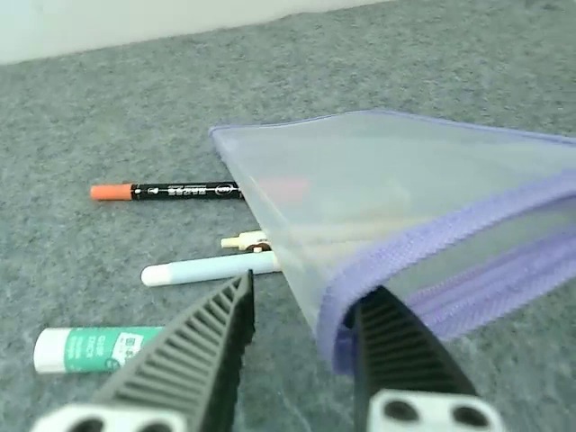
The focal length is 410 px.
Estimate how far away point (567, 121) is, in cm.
36.1
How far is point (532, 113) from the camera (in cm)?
36.7
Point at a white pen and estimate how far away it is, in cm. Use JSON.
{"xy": [207, 269], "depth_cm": 22.1}
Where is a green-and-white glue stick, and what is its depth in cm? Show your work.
Position in the image: (63, 350)
Opposite edges: (97, 328), (98, 371)
Size in the image = √((98 − 97)² + (371 − 328)²) = 43 px
True size ≈ 1.8 cm
Depth = focal length × true size / size in the image = 410 × 1.8 / 43 = 17.2 cm
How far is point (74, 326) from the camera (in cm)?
20.3
